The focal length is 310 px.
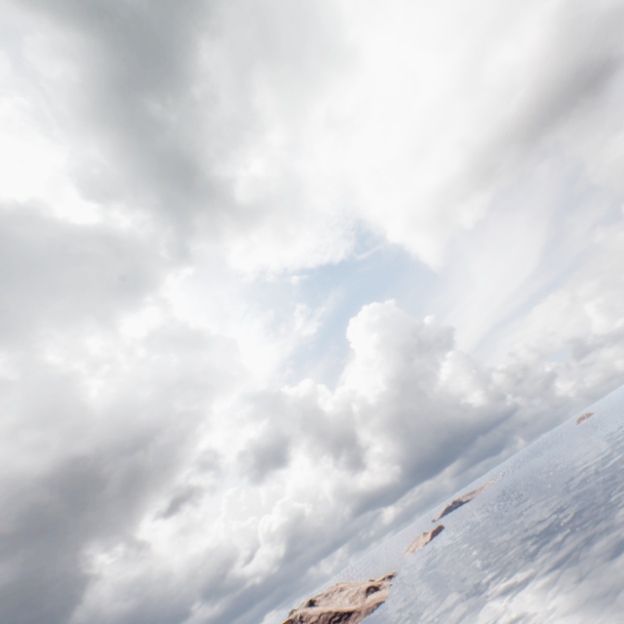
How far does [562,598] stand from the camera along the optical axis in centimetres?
4041

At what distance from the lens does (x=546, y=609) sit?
4019cm

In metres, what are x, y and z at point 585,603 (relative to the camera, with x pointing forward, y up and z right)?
(36.53, -34.08, 32.02)

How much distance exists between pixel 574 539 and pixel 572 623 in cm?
2601

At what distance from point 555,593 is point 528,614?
4710mm

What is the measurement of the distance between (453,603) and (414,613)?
47.2 feet

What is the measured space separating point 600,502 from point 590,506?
228 centimetres

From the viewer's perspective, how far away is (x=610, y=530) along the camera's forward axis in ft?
160

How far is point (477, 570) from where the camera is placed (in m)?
71.1

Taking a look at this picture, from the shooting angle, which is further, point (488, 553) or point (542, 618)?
point (488, 553)

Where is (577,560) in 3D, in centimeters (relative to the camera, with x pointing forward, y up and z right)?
(4684, -3726, 3989)

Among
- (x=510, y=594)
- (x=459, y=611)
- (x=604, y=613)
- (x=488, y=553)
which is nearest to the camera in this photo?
(x=604, y=613)

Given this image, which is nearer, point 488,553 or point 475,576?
point 475,576

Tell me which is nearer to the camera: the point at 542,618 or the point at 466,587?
the point at 542,618

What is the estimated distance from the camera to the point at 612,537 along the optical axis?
4656 centimetres

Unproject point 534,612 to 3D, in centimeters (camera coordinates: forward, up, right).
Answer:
(4125, -3977, 2946)

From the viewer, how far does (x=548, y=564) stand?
170 feet

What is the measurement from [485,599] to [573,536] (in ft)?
63.1

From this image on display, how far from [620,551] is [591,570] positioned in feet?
15.4

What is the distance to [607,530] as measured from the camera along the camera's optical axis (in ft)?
162

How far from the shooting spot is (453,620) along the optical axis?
179 feet

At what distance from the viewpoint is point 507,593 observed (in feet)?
169

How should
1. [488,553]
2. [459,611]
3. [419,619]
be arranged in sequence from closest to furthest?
[459,611], [419,619], [488,553]
